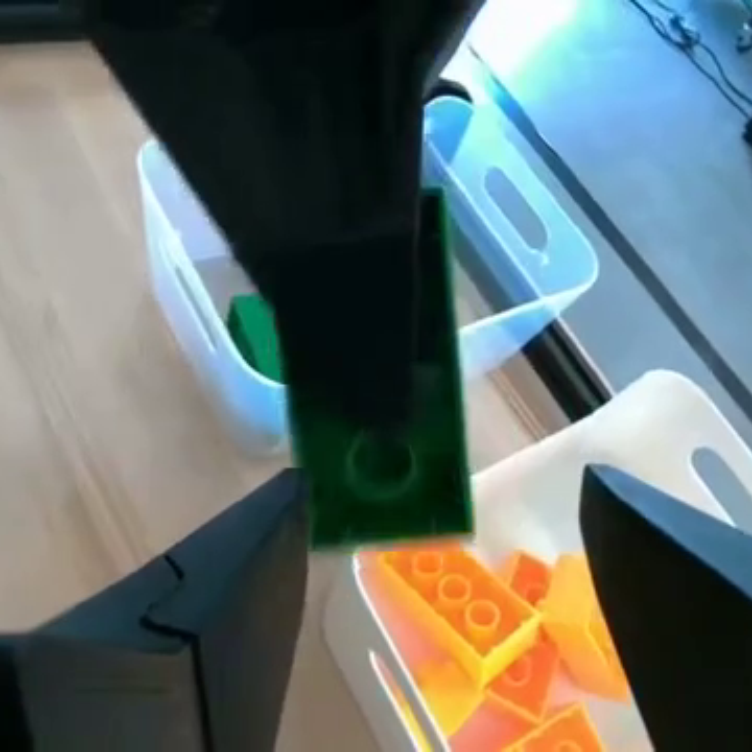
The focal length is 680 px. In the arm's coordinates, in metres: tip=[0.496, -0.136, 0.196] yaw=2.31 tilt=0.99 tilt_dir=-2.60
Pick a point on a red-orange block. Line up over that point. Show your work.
Red-orange block: pixel (523, 688)
Where the gripper would land: (425, 525)
Error right in the image ≈ 0.100 m
Error up in the image ≈ 0.005 m, after correcting for the viewing angle (in raw pixels, the point is below the landing spot)
Image right, in the arm's axes = (cos(yaw), sin(yaw)) = (cos(2.31), sin(2.31)) = (-0.674, 0.739)
Image up, in the arm's axes = (-sin(yaw), cos(yaw)) = (-0.739, -0.674)
Move = error right × image right + error up × image up = 0.100 × (-0.674, 0.739) + 0.005 × (-0.739, -0.674) = (-0.071, 0.071) m
Goal = tip + move = (0.496, -0.136) + (-0.071, 0.071) = (0.425, -0.065) m
Distance to move = √((-0.071)² + 0.071²) = 0.100 m
Lined up before moving (within 0.02 m)? 0.100 ≥ 0.02, so no
